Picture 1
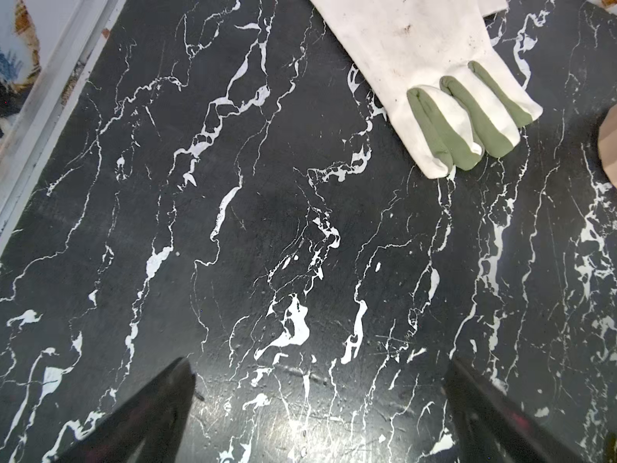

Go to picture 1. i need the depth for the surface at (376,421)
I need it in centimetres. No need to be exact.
About 22cm

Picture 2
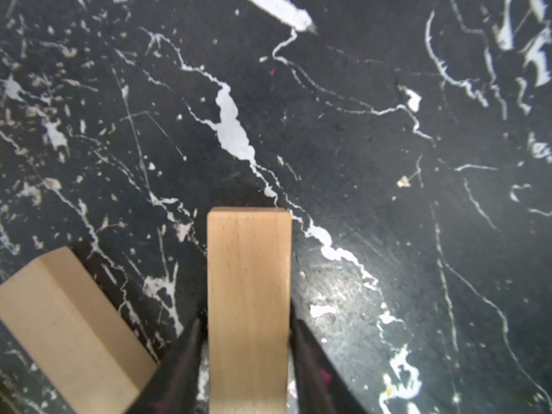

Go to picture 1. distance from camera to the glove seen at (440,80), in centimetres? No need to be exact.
About 24cm

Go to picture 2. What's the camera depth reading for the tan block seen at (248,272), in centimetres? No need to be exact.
About 8cm

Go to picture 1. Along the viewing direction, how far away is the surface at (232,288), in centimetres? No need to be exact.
About 22cm

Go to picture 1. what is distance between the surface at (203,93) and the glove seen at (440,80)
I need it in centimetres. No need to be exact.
About 22cm

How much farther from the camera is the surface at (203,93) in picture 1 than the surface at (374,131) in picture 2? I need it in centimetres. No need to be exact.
14cm

